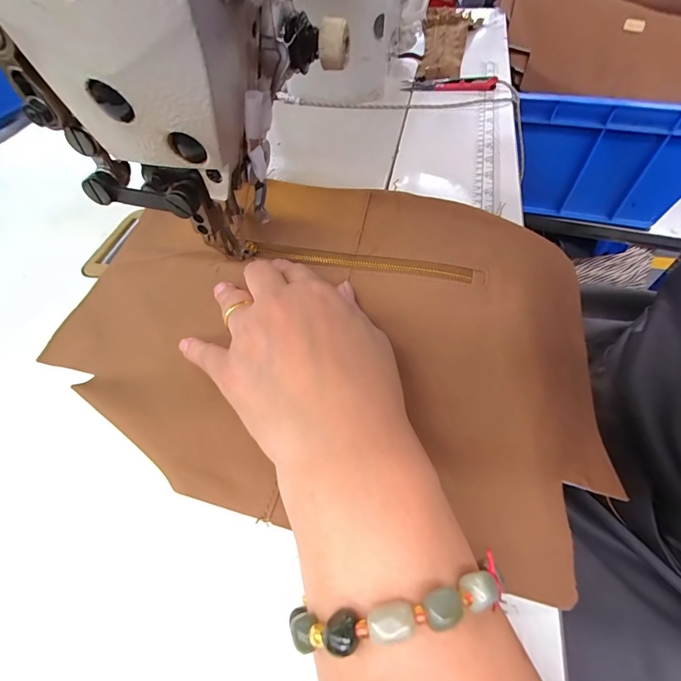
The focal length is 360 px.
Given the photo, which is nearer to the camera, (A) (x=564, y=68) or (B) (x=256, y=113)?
(B) (x=256, y=113)

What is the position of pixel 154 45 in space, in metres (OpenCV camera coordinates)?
(-0.065, -0.103, 0.126)

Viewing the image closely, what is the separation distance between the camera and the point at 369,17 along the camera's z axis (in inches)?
13.81

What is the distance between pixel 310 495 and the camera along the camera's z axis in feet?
0.403

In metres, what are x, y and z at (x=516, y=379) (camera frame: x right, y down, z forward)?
(0.102, 0.023, 0.207)

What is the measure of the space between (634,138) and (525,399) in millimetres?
591

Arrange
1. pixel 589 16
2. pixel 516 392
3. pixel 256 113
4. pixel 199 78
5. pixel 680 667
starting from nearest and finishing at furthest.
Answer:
pixel 199 78 → pixel 256 113 → pixel 516 392 → pixel 680 667 → pixel 589 16

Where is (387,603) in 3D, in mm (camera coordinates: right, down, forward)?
(13, 73, 99)

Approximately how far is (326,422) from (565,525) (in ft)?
0.415

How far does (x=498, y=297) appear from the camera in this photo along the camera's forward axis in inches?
9.25

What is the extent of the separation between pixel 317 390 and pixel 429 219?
0.174 m

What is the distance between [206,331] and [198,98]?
132 mm

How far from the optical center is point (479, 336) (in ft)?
0.709

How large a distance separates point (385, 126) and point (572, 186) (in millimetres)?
432

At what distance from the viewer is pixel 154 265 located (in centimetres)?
26.7

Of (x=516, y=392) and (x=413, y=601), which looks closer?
(x=413, y=601)

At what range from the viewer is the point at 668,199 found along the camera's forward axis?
0.598m

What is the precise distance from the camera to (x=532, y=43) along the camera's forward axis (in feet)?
1.797

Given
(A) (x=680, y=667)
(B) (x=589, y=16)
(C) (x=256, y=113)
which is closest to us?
(C) (x=256, y=113)

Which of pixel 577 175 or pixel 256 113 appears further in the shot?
pixel 577 175

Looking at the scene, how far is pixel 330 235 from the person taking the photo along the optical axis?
0.266m

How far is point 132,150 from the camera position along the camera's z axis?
177 mm

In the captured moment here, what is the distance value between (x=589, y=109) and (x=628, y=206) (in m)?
0.191
